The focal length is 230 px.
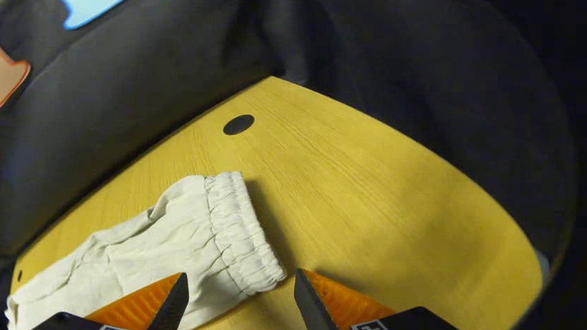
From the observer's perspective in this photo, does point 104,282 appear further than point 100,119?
No

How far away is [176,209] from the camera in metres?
0.20

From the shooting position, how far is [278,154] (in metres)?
0.27

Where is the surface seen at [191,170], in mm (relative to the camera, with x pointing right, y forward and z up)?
(-142, 293, -8)

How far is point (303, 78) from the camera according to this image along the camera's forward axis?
19.98 inches

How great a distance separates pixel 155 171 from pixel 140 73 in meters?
0.21

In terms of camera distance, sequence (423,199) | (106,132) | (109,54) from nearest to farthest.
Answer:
(423,199)
(109,54)
(106,132)

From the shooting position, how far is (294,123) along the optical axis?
315 mm

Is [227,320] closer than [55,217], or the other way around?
[227,320]

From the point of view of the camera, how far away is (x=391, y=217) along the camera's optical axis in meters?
0.18

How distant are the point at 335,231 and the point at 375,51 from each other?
49.0 centimetres

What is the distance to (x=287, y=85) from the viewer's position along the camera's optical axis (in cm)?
41.6

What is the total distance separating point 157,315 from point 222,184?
0.489 ft

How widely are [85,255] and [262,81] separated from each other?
19.41 inches

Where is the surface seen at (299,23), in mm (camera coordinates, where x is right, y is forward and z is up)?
(39, 417, 358)

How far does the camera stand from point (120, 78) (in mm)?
286

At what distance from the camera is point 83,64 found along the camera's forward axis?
0.741 ft

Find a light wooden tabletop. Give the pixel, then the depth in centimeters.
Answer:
[386, 205], 19.3 centimeters
